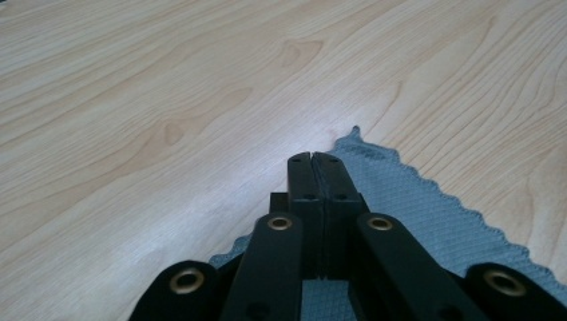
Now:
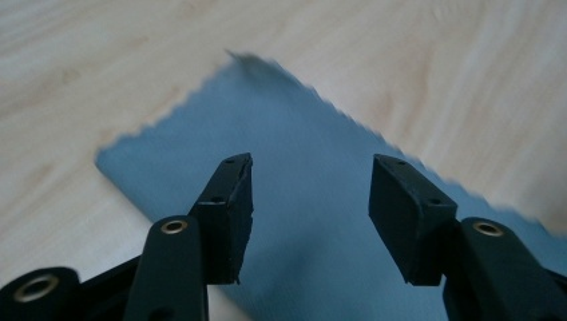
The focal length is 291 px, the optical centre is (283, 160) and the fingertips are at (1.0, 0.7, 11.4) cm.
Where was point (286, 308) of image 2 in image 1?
out of view
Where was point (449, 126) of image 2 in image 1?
out of view
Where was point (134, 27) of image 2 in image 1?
[235, 73]
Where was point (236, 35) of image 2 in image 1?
[347, 94]
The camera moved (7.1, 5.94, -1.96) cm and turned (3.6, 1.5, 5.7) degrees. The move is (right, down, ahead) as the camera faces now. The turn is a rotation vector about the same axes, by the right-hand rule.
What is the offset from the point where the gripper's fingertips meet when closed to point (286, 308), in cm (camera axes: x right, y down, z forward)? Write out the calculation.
Same point in image 1: out of view, so can't triangulate
Estimated depth ~ 12.9 cm
Right of the camera = (x - centre x) * depth / focal length = (286 - 283) * 12.9 / 291 = 0.1 cm
Down from the camera = (y - centre y) * depth / focal length = (308 - 160) * 12.9 / 291 = 6.6 cm
Offset = (right, down, depth) - fingertips = (0.1, 6.6, 12.9) - (1.0, 0.7, 11.4) = (-0.9, 5.9, 1.5) cm
If I closed now, would that point be between the fingertips? no
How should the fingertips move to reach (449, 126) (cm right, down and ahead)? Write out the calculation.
Same point in image 1: out of view, so can't triangulate
Estimated depth ~ 18.0 cm
Right of the camera = (x - centre x) * depth / focal length = (449 - 283) * 18.0 / 291 = 10.3 cm
Down from the camera = (y - centre y) * depth / focal length = (126 - 160) * 18.0 / 291 = -2.1 cm
Offset = (right, down, depth) - fingertips = (10.3, -2.1, 18.0) - (1.0, 0.7, 11.4) = (9.3, -2.8, 6.6) cm
If I closed now, would that point be between the fingertips? no
